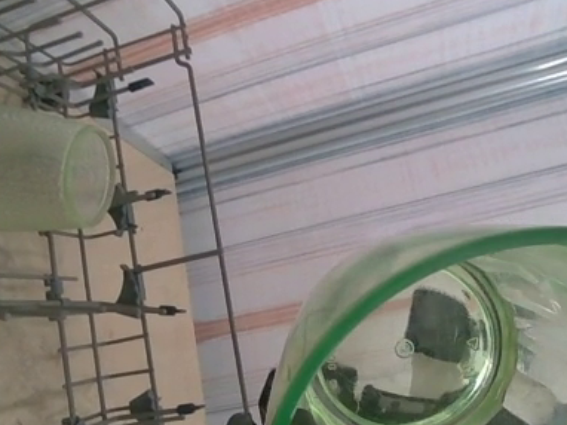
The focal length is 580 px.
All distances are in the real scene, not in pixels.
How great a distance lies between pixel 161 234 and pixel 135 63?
22.8 cm

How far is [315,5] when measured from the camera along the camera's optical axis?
0.63 metres

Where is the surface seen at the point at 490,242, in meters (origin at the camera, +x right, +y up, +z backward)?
(0.032, -0.005, -0.092)

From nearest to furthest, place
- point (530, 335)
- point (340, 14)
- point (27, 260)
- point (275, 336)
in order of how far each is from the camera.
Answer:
point (530, 335) → point (27, 260) → point (340, 14) → point (275, 336)

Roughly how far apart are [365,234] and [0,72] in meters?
0.54

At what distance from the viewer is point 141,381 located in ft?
2.03

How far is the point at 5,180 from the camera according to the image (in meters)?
0.30

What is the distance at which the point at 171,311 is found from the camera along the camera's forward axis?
0.50m

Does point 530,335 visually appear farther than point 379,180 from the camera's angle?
No

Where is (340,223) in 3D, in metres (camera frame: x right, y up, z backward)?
(0.083, -0.017, -0.855)

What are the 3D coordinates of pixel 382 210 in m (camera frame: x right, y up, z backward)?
(0.142, 0.003, -0.845)

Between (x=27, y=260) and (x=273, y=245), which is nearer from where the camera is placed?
(x=27, y=260)

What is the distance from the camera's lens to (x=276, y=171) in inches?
35.35

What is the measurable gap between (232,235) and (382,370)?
739mm

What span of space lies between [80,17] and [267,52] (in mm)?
224

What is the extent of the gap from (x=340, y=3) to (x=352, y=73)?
15.0 cm

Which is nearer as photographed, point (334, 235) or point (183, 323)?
point (183, 323)

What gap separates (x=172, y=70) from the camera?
27.09 inches

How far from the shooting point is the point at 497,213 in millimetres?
805

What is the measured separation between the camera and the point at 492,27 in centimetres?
72.2

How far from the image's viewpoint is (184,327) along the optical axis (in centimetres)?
76.3

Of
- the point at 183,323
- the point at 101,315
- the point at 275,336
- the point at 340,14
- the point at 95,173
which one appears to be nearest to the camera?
the point at 95,173

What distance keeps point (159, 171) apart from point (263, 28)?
0.28m
